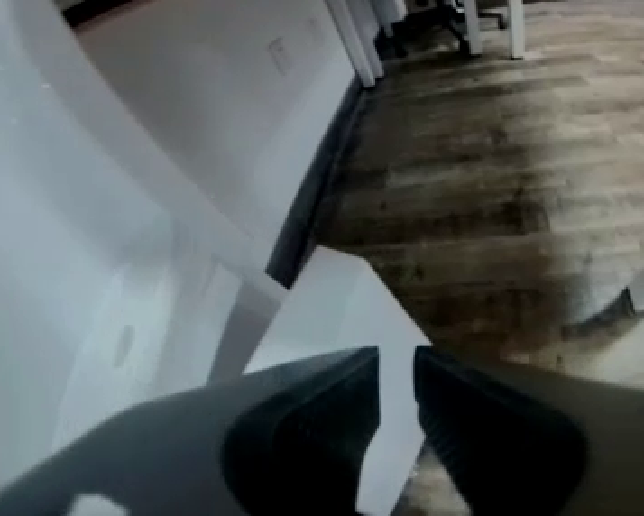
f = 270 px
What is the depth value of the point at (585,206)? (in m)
0.416 m
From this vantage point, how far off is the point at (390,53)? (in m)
1.293 m
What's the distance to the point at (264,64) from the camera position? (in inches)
23.9 in
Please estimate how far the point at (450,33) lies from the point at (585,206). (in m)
1.468 m
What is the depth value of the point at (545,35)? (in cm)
79.1 cm
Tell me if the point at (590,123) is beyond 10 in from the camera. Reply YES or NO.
YES
